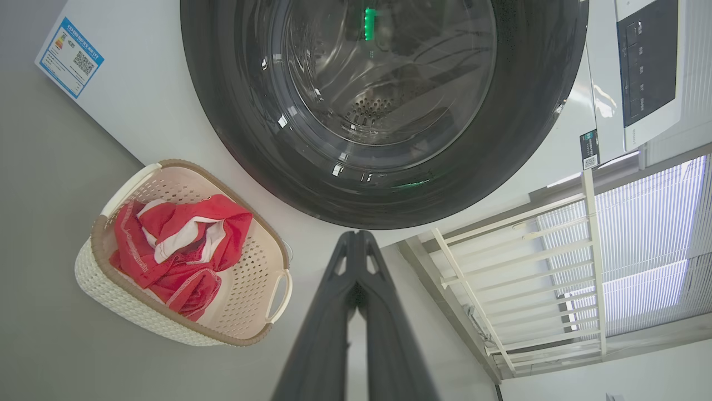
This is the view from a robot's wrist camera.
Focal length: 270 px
**Along the camera's viewing axis, how much farther is pixel 492,318 than pixel 461,57? Use millimetres.**
1662

**Do you think pixel 565,19 or pixel 438,161 is closer to the camera?**
pixel 565,19

**Check: pixel 179,240 nearer than 180 millimeters to camera? True or false?**
false

